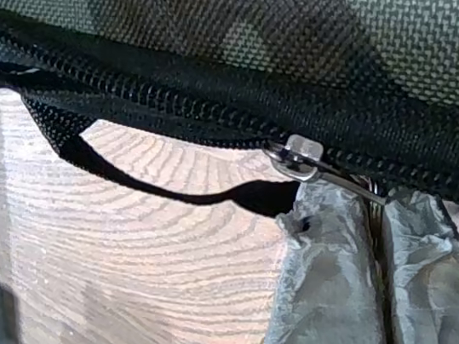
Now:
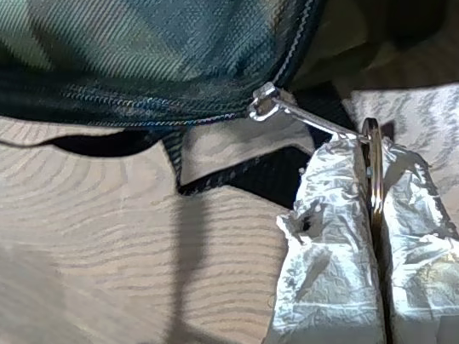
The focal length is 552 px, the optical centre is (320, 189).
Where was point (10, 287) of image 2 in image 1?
[103, 338]
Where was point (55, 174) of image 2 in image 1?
[183, 216]
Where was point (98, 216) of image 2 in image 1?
[236, 276]
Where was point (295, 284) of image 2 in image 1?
on the gripper
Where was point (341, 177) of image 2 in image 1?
moved
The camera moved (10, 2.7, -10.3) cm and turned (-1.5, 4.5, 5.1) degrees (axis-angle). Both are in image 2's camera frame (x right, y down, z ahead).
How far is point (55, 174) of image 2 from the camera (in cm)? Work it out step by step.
Same point in image 1: (183, 216)
Lens distortion: small
Corrected for the turn = (183, 216) rotated by (1.5, -4.5, -5.1) degrees = (139, 216)
Disparity in x = 139 - 55 = 84 px
Pixels from centre = 139 - 320 = -181 px
Depth = (focal length * move right - pixels from centre * move ahead) / disparity = (552 * 10 - (-181) * (-10.3)) / 84 = (5520 - 1864.3) / 84 = 3655.7 / 84 = 43.5 cm
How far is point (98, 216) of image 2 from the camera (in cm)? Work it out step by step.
Same point in image 1: (236, 276)
Lens distortion: small
Corrected for the turn = (236, 276) rotated by (1.5, -4.5, -5.1) degrees = (199, 272)
Disparity in x = 199 - 98 = 101 px
Pixels from centre = 199 - 320 = -121 px
Depth = (focal length * move right - pixels from centre * move ahead) / disparity = (552 * 10 - (-121) * (-10.3)) / 101 = (5520 - 1246.3) / 101 = 4273.7 / 101 = 42.3 cm
